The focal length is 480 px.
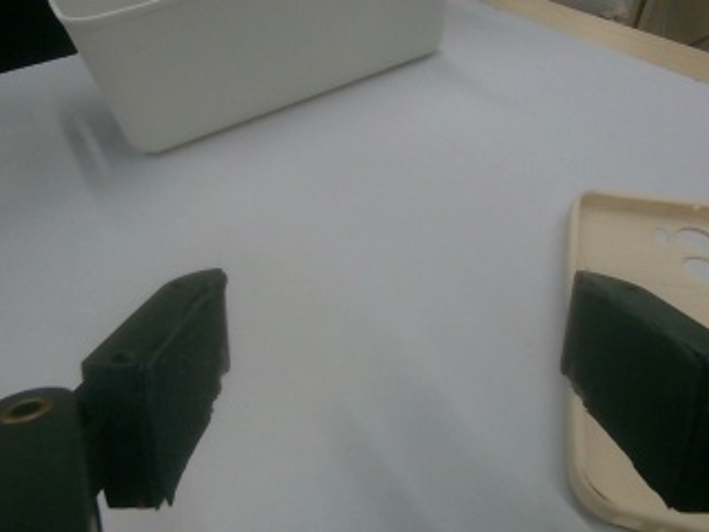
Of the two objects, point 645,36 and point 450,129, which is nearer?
point 450,129

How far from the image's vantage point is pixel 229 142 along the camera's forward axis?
0.33 metres

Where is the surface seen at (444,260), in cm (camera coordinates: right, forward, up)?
(4.6, 24.8, 0.3)

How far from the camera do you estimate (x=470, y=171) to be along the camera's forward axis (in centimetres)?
29.5

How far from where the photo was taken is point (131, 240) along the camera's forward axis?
274mm

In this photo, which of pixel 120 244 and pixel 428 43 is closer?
pixel 120 244

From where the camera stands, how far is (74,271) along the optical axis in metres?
0.26

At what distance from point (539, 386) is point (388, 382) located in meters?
0.06

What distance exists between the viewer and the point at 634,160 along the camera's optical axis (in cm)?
29.0

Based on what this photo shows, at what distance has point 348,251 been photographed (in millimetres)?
257

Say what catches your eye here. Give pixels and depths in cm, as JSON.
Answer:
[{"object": "beige phone case", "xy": [639, 256], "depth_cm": 23.8}, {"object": "white bin", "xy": [249, 56], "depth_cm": 31.7}]

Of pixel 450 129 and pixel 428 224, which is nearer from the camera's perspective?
pixel 428 224

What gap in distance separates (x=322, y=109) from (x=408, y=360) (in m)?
0.22

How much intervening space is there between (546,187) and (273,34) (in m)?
0.20

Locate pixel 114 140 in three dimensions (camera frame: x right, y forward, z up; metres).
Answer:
(-0.174, 0.347, 0.091)

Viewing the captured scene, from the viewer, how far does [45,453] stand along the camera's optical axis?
2.11 inches

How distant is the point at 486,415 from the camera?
19.0 cm

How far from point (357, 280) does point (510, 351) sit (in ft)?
0.26
